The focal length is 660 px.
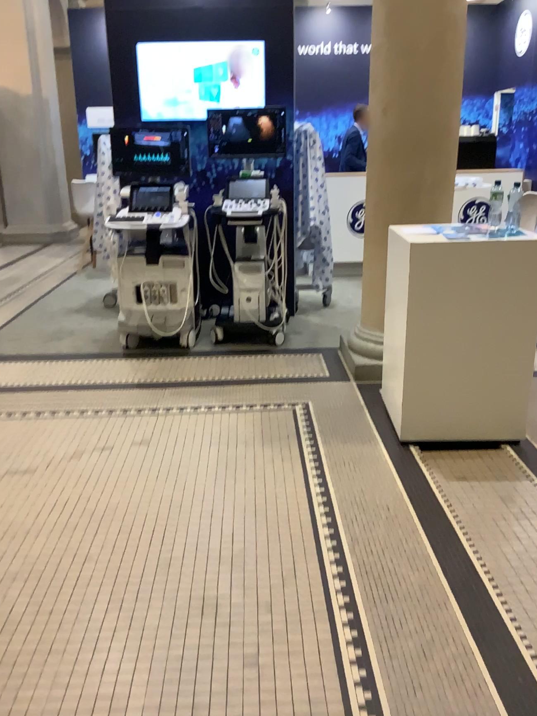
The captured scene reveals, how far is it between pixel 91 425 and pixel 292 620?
6.26ft

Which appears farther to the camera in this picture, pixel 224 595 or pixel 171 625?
pixel 224 595

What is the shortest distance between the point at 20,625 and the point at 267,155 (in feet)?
12.5

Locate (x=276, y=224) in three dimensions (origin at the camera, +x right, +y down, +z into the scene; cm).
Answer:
(6, -98, 481)

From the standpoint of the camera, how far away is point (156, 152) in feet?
15.4

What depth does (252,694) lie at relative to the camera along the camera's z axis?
69.6 inches

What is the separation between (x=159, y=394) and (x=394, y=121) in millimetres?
2110

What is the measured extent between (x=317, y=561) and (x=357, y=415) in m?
1.38

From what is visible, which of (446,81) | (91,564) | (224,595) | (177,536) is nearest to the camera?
(224,595)

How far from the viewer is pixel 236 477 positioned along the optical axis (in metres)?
2.97

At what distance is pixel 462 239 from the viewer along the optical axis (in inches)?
116

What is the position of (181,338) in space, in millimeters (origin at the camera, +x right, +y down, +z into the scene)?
(-638, -143, 4801)

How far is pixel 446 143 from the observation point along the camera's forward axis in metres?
3.81

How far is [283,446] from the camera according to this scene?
3.27 meters

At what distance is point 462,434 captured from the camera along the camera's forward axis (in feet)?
10.5

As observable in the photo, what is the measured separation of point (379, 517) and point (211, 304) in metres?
2.71

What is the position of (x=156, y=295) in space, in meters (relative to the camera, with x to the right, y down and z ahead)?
(-0.83, -0.46, 4.85)

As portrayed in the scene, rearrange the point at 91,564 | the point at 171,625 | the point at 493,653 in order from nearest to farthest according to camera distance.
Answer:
the point at 493,653, the point at 171,625, the point at 91,564

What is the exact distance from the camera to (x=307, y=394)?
394 centimetres

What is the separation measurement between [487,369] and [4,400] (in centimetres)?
276

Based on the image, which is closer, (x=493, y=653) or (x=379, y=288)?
(x=493, y=653)

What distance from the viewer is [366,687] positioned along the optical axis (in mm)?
1783

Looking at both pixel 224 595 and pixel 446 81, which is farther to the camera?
pixel 446 81
